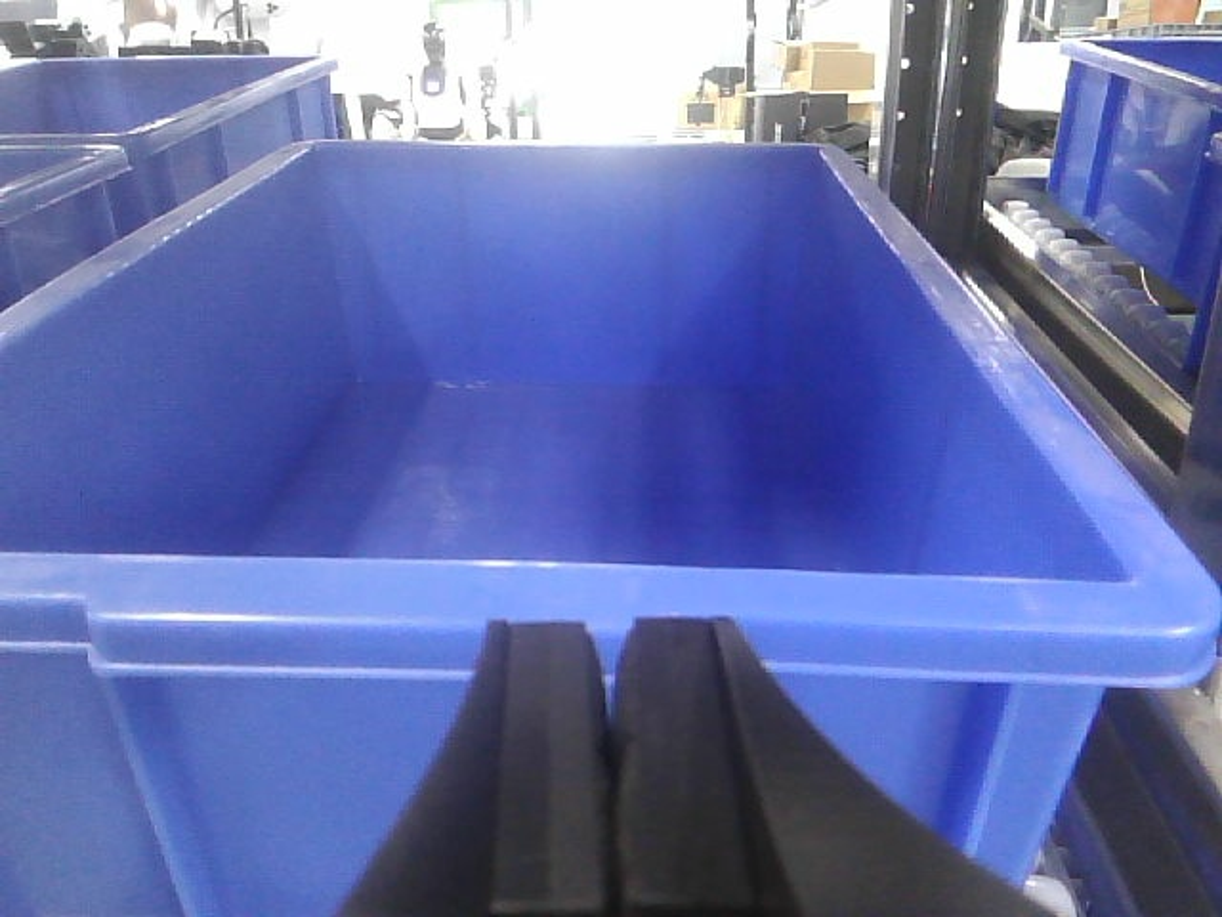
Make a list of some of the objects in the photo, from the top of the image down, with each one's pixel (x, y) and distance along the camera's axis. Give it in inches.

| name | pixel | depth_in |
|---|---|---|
| blue plastic bin | [184, 125] | 28.1 |
| blue plastic bin | [1138, 157] | 34.3 |
| blue plastic bin | [56, 211] | 21.9 |
| blue plastic bin | [277, 459] | 21.4 |

